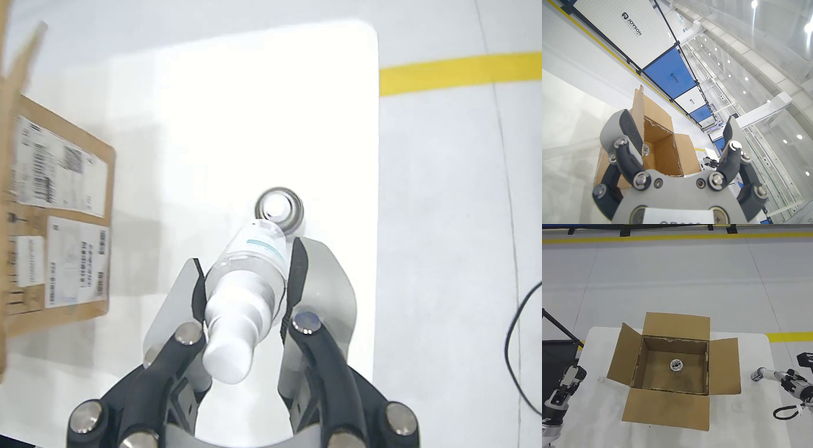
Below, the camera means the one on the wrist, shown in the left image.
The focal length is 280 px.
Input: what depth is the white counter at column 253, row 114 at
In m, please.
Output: Maybe 0.361 m.
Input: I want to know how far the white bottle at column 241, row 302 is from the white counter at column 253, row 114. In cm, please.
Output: 31.4 cm
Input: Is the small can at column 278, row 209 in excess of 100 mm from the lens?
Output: yes
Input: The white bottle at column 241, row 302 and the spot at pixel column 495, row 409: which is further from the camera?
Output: The spot at pixel column 495, row 409 is further.
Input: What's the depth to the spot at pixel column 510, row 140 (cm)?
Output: It's roughly 85.3 cm from the lens.
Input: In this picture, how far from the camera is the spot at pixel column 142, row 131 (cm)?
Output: It's roughly 38.1 cm from the lens.
